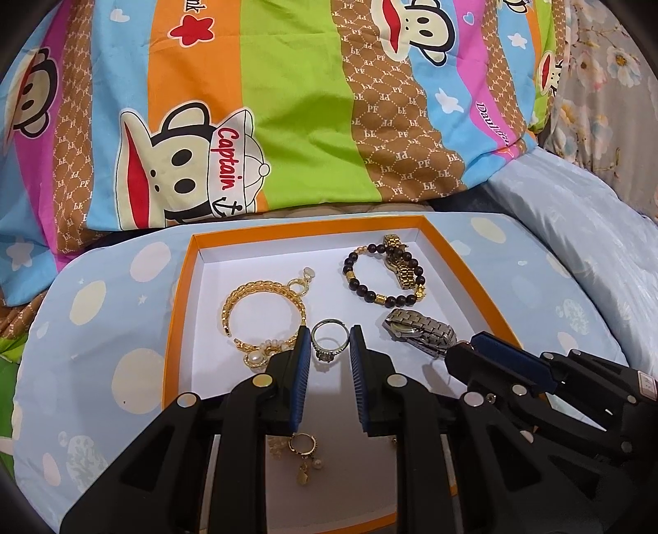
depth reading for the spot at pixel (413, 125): 33.8 cm
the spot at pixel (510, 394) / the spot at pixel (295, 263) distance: 17.8 cm
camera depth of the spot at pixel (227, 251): 20.0 cm
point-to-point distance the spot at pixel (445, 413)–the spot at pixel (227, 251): 19.2 cm
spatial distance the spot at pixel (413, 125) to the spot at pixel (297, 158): 19.2 cm
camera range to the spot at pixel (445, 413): 6.5 cm
